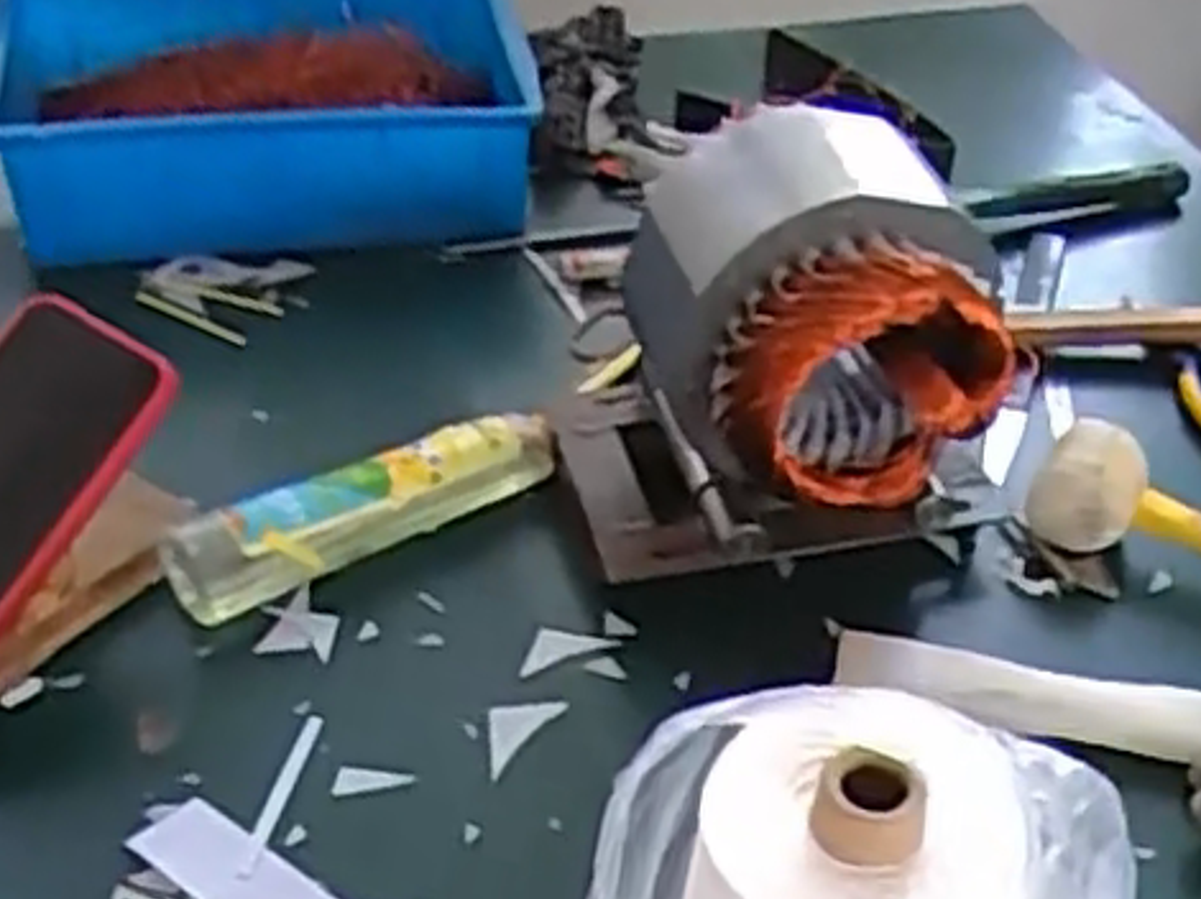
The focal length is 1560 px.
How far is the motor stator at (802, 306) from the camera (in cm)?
67.4
